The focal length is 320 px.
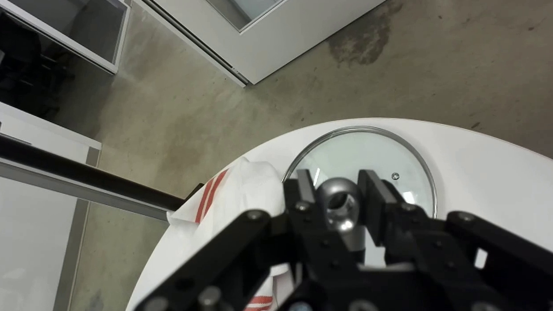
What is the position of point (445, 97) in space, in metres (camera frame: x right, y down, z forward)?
(0.656, -0.224, 1.269)

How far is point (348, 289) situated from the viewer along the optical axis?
7.9cm

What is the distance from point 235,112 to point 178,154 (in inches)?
21.41

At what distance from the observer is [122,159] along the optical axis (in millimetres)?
2799

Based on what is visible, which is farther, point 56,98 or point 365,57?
point 56,98

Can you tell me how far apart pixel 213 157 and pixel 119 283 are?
1.072 meters

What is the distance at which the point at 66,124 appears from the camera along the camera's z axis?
164.19 inches

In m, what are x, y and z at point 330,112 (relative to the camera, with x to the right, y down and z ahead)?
(0.266, -0.210, 1.589)

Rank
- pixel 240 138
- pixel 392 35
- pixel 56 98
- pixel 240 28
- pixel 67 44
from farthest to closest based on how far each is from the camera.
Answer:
pixel 56 98 > pixel 67 44 > pixel 240 138 > pixel 240 28 > pixel 392 35

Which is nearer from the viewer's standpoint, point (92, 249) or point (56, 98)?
point (92, 249)

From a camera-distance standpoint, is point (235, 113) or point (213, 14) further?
point (235, 113)

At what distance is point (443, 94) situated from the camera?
50.41 inches

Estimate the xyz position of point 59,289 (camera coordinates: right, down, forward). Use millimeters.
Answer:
(-1611, 996, 2402)

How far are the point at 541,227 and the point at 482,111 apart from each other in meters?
0.966

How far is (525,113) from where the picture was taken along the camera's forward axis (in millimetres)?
1087

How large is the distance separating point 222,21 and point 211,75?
801 mm

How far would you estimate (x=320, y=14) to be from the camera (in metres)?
1.672

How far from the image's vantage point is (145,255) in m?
2.106

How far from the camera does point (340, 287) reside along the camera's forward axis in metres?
0.080

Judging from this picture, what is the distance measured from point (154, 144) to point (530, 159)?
2.503 metres

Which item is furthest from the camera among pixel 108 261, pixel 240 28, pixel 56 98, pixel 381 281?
pixel 56 98

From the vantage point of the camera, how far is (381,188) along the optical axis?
146 mm

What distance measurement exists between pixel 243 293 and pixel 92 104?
171.32 inches
